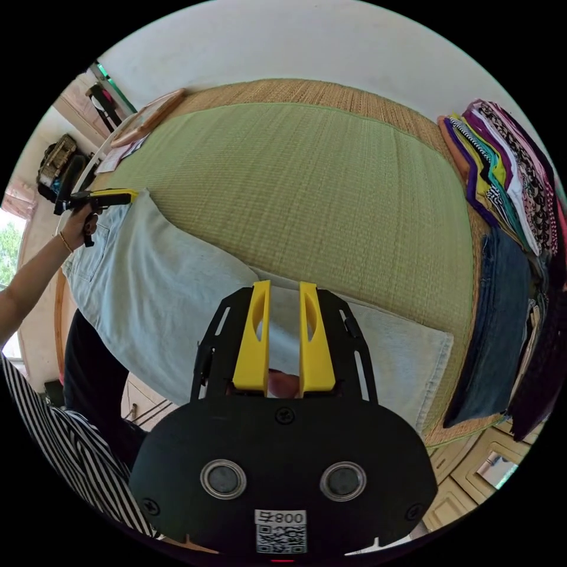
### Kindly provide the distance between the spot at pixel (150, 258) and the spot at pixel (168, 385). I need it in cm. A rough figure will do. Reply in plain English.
In the real scene, the spot at pixel (150, 258) and the spot at pixel (168, 385) are separated by 24 centimeters, point to point.

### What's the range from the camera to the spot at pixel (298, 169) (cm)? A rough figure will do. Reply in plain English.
From the look of it, the spot at pixel (298, 169) is 27 centimeters from the camera.

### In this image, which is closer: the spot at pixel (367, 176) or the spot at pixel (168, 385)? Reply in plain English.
Between the spot at pixel (367, 176) and the spot at pixel (168, 385), the one closer to the camera is the spot at pixel (168, 385).

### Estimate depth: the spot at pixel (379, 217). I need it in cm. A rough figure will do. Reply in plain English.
The distance between the lens and the spot at pixel (379, 217) is 25 centimeters.

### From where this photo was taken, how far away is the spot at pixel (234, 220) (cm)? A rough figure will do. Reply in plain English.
Along the camera's viewing axis, the spot at pixel (234, 220) is 26 centimeters out.

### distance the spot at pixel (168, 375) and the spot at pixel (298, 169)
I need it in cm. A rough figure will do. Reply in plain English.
The straight-line distance between the spot at pixel (168, 375) and the spot at pixel (298, 169) is 45 centimeters.

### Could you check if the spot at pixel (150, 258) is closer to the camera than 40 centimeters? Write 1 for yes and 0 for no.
1

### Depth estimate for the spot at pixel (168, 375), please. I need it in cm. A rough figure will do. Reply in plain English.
The spot at pixel (168, 375) sits 23 centimeters from the camera.

